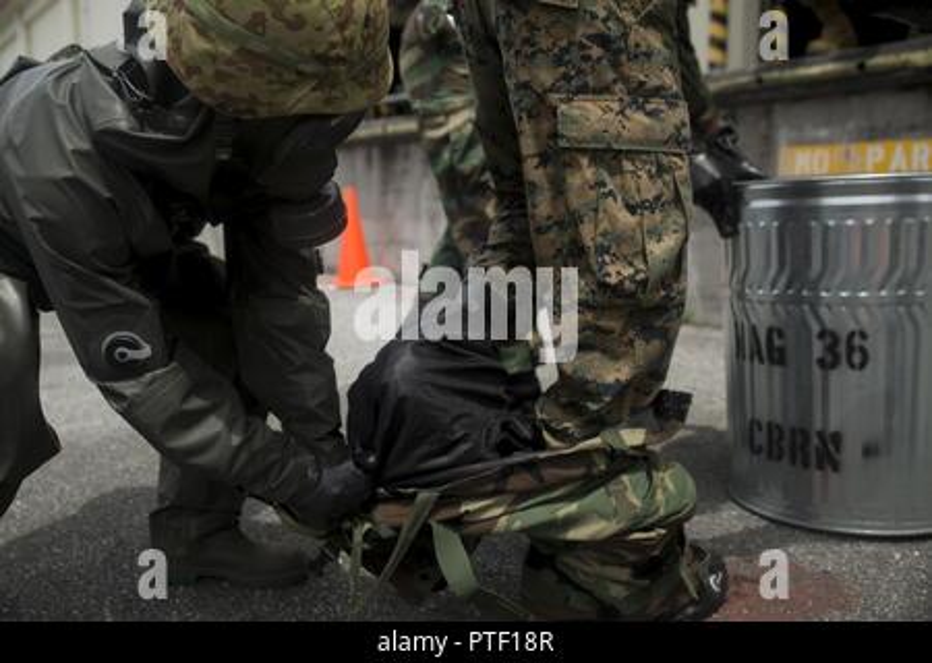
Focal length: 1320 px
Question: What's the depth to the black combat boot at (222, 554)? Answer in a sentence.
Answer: From the lens, the black combat boot at (222, 554) is about 8.8 feet away.

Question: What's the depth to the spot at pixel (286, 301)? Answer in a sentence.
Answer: From the lens, the spot at pixel (286, 301) is about 8.5 feet away.

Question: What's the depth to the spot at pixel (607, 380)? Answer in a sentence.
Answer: From the lens, the spot at pixel (607, 380) is about 7.8 feet away.

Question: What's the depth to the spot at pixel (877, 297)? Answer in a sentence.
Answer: From the lens, the spot at pixel (877, 297) is about 9.0 feet away.

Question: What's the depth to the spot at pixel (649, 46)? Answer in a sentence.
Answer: From the lens, the spot at pixel (649, 46) is about 7.8 feet away.

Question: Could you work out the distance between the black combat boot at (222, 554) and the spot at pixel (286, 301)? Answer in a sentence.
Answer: The vector from the black combat boot at (222, 554) to the spot at pixel (286, 301) has a length of 1.8 feet.

